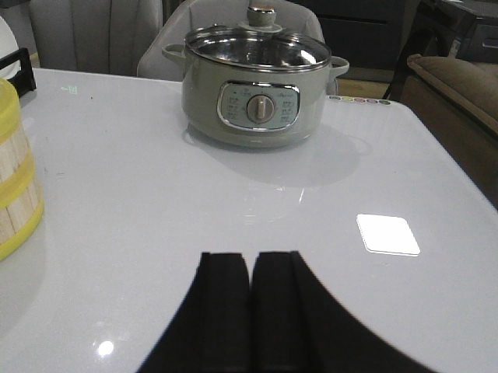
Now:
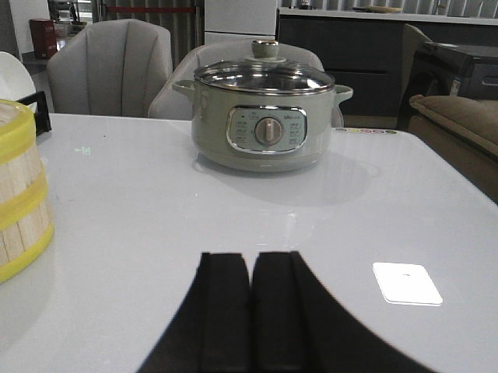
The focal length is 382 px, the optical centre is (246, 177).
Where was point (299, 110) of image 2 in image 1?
[293, 88]
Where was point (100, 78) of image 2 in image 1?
[86, 22]
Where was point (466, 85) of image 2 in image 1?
[466, 45]
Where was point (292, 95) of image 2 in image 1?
[287, 73]
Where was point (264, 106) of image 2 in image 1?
[257, 83]
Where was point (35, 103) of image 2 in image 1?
[18, 61]
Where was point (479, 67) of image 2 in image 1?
[481, 28]
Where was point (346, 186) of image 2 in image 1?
[335, 165]
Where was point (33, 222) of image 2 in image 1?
[22, 205]
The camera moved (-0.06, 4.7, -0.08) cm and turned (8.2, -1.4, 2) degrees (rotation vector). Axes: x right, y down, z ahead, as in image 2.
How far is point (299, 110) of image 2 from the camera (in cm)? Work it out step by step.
Match in image 1: (293, 88)
Lens distortion: small
Without the rotation = (293, 88) rotated by (-8.2, 1.4, -2) degrees = (299, 142)
Disparity in y = 142 - 110 = 32 px
Pixels from centre = 142 - 177 = -35 px
Depth = (focal length * move down - pixels from centre * move ahead) / disparity = (382 * 4.7 - (-35) * (-0.08)) / 32 = (1795.4 - 2.8) / 32 = 1792.6 / 32 = 56.0 cm
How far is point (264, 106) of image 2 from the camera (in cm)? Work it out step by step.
Match in image 1: (257, 83)
Lens distortion: small
Without the rotation = (257, 83) rotated by (-8.2, 1.4, -2) degrees = (264, 139)
Disparity in y = 139 - 106 = 33 px
Pixels from centre = 139 - 177 = -38 px
Depth = (focal length * move down - pixels from centre * move ahead) / disparity = (382 * 4.7 - (-38) * (-0.08)) / 33 = (1795.4 - 3.04) / 33 = 1792.36 / 33 = 54.3 cm
